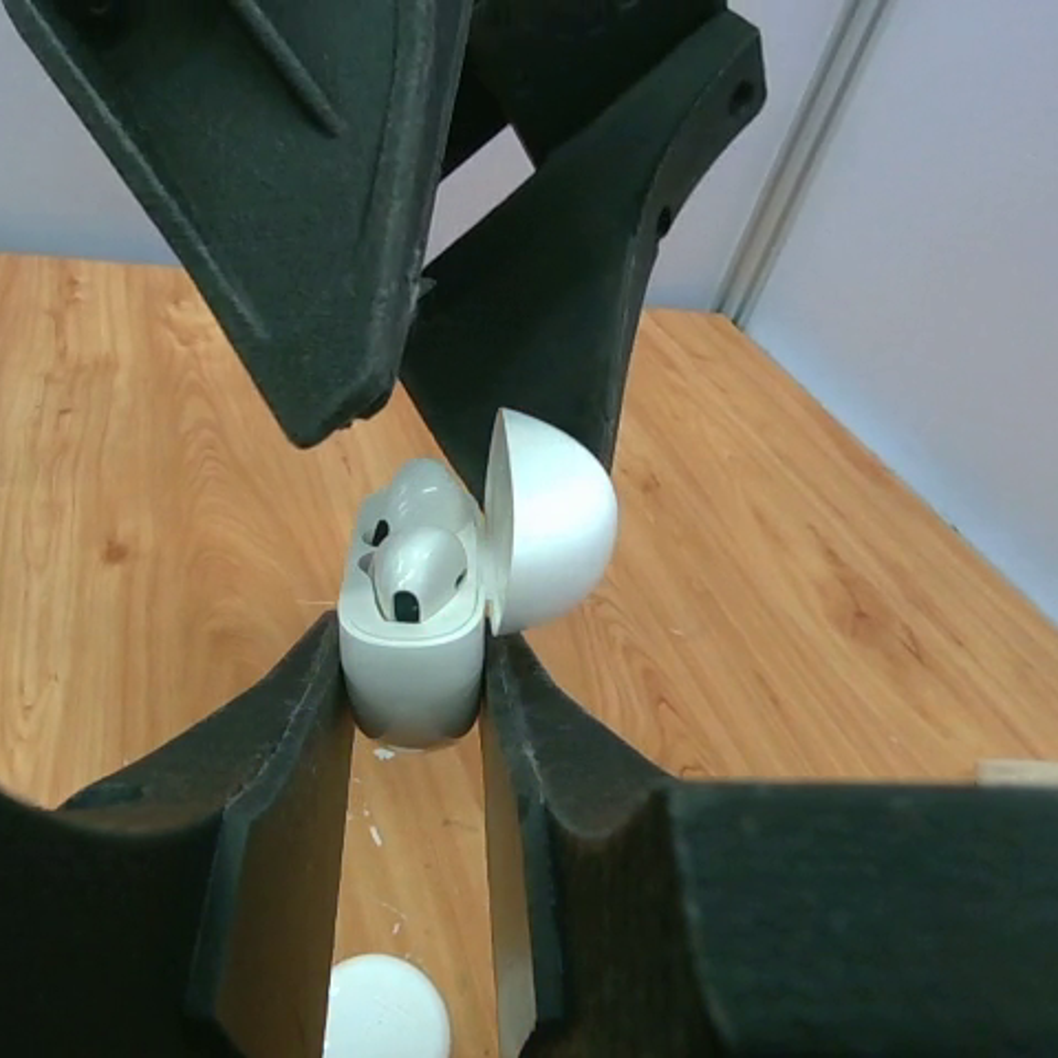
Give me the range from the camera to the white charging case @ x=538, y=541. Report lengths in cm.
Around 11 centimetres.
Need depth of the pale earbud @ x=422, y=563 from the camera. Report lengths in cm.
Close to 12 centimetres.
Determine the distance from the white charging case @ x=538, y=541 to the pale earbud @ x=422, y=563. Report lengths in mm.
Best guess: 17 millimetres.
